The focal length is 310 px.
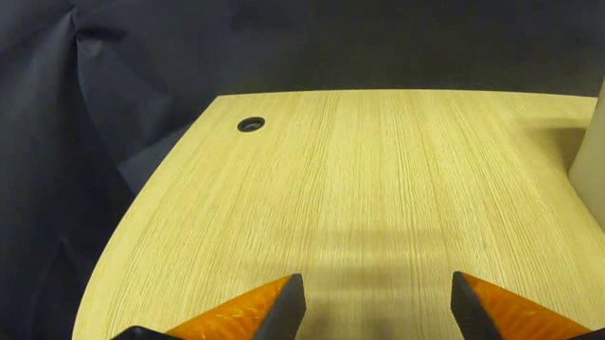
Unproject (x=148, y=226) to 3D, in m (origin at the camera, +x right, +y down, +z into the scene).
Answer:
(-0.200, 0.082, 0.345)

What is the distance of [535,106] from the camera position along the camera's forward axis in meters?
0.415

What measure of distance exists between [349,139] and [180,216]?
10.12 inches

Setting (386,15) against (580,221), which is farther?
(386,15)

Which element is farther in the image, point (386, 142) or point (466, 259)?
point (386, 142)

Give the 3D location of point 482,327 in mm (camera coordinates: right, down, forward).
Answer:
(61, 68, 83)

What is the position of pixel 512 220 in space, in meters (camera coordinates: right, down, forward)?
(0.219, 0.066, 0.262)

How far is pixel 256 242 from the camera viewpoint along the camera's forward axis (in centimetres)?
30.5

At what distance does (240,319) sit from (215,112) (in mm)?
492

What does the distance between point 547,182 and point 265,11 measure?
20.06 inches

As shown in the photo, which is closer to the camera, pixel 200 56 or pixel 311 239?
pixel 311 239

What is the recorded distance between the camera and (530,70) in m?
0.414

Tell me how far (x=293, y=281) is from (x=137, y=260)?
0.842ft

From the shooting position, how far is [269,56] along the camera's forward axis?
0.497 metres

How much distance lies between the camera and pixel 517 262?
0.218 m

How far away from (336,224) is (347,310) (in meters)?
0.106

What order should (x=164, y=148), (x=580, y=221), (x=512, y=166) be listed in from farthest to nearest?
(x=164, y=148) > (x=512, y=166) > (x=580, y=221)

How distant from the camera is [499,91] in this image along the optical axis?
46.6cm

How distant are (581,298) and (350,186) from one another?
0.287 metres

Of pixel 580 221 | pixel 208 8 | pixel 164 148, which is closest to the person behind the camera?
pixel 580 221

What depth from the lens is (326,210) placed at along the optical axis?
32.4 centimetres

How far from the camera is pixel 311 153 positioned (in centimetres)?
40.7

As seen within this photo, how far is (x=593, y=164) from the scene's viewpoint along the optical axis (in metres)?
0.216
